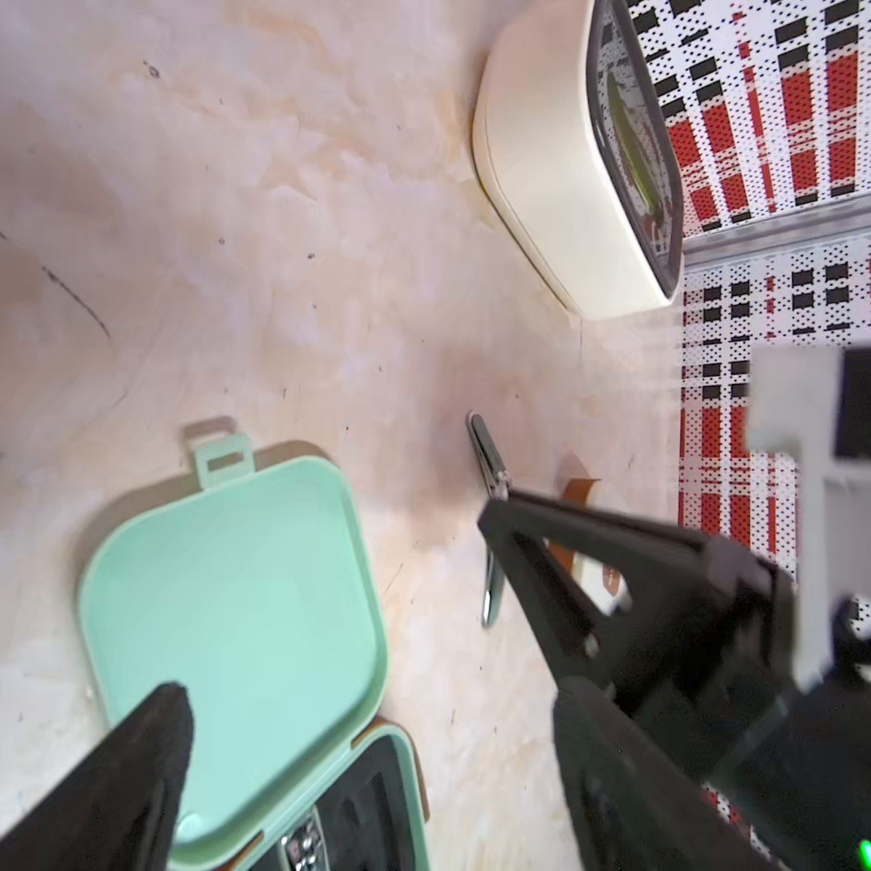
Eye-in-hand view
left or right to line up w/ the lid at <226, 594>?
left
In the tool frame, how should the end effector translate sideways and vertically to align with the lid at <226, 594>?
left: 4.9cm; down: 3.5cm
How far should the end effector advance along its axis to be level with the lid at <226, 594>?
6.5cm
